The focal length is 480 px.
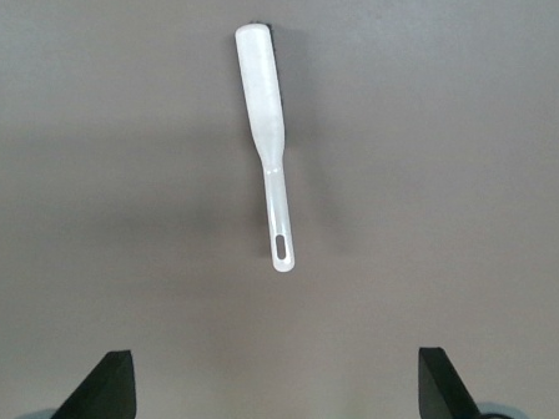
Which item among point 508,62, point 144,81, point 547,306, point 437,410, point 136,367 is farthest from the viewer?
point 136,367

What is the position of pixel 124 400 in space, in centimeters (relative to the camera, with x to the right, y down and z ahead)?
(-4.6, 5.7, 15.1)

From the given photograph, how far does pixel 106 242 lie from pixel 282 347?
0.276 m

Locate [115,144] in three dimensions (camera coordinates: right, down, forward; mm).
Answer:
(-205, -83, 613)

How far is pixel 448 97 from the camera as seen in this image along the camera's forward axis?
0.558 metres

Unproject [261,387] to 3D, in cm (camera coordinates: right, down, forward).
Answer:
(-2.5, 25.1, 69.9)

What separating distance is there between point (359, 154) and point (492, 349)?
0.329m

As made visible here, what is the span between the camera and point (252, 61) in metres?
0.521

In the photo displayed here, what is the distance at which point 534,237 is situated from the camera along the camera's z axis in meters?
0.600

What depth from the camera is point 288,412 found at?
70.8 cm

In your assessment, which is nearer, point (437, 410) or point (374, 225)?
point (437, 410)

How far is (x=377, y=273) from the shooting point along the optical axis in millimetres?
633

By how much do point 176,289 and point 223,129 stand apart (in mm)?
229

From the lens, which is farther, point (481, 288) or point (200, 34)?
point (481, 288)

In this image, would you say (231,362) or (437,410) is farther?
(231,362)

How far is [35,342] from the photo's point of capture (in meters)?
0.709

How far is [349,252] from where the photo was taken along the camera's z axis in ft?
2.060

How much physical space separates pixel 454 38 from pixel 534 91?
116 mm

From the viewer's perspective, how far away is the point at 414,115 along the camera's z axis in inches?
22.37

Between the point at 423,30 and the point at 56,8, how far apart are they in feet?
1.415

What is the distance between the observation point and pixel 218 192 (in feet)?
2.034

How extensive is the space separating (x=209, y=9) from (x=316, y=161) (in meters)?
0.220

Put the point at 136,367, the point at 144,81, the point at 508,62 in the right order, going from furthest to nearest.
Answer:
the point at 136,367
the point at 144,81
the point at 508,62
